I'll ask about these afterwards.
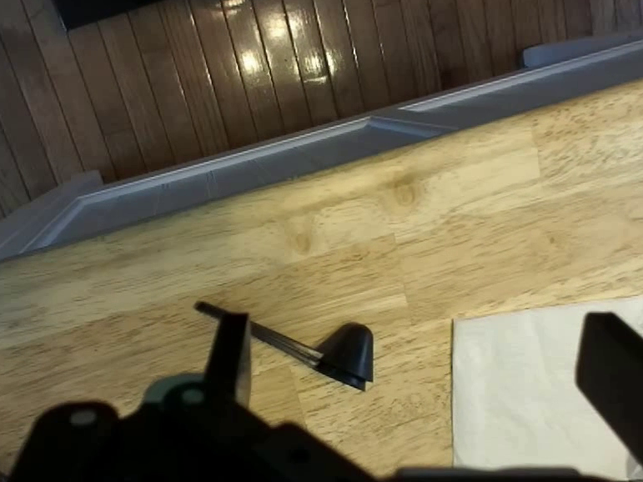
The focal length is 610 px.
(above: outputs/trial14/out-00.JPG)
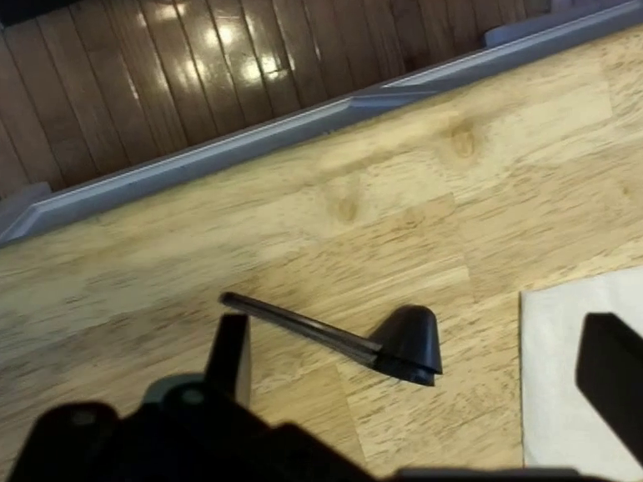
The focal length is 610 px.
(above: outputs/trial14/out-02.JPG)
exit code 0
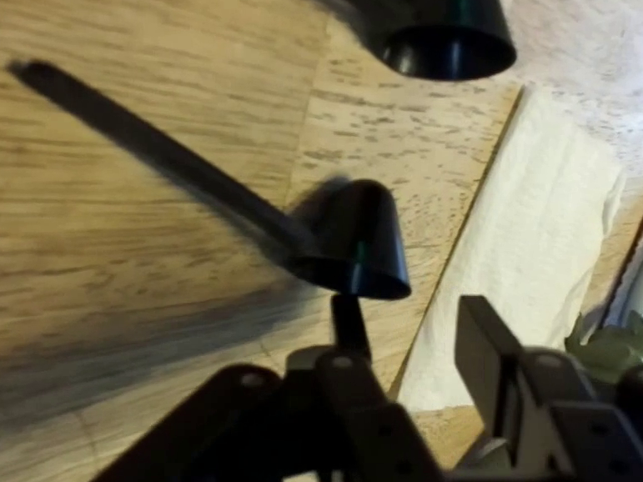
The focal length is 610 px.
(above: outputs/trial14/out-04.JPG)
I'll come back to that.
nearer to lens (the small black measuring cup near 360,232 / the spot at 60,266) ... the spot at 60,266
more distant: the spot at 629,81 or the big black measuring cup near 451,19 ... the spot at 629,81
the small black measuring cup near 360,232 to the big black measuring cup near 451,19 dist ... 6 cm
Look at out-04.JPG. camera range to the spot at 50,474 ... 14 cm
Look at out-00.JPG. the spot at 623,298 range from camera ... 41 cm
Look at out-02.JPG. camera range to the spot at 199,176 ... 27 cm
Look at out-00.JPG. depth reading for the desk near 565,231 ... 39 cm
